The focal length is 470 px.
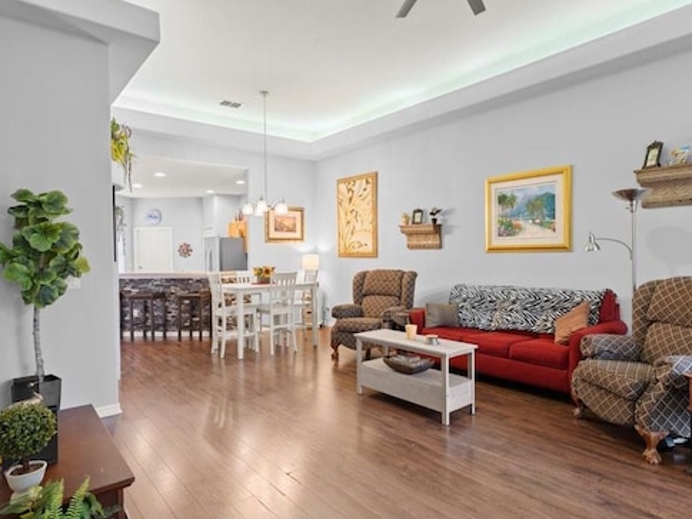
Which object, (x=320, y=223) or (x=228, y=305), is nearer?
(x=228, y=305)

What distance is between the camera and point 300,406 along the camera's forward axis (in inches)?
153

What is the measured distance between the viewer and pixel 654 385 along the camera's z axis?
2.70 metres

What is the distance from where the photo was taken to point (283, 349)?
241 inches

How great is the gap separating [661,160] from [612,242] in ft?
2.71

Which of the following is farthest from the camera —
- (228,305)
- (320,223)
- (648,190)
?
(320,223)

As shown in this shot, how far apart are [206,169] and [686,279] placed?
6.82 meters

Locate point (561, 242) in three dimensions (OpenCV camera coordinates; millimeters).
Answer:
(2210, -176, 4666)

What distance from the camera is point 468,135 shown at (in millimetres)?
5611

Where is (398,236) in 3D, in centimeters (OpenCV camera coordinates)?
(76, -33, 673)

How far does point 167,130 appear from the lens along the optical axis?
6.40 m

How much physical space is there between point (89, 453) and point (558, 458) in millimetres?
2499

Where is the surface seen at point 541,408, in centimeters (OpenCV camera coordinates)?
(157, 120, 369)

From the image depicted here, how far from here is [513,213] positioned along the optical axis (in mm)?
5104

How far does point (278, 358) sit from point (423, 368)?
231cm

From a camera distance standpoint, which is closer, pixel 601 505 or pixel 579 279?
pixel 601 505

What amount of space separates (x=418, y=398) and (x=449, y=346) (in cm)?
47

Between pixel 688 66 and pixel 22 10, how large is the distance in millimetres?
5024

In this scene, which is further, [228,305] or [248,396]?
[228,305]

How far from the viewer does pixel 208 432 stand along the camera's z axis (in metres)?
3.39

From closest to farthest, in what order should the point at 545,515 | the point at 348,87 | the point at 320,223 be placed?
the point at 545,515 → the point at 348,87 → the point at 320,223

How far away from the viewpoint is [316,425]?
3472mm

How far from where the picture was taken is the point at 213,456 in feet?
9.84
